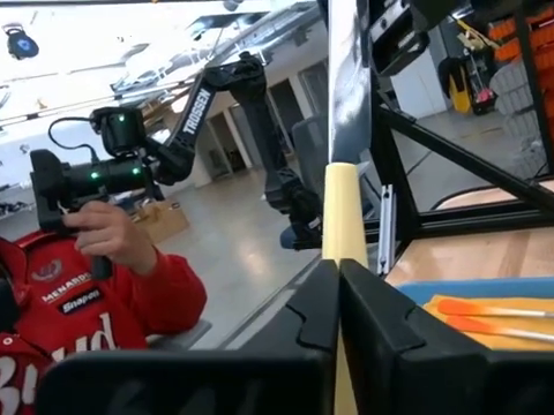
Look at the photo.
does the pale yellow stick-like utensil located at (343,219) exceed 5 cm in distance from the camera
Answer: Yep
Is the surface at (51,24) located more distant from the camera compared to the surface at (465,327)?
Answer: Yep
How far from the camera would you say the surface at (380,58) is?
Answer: 25.7 cm
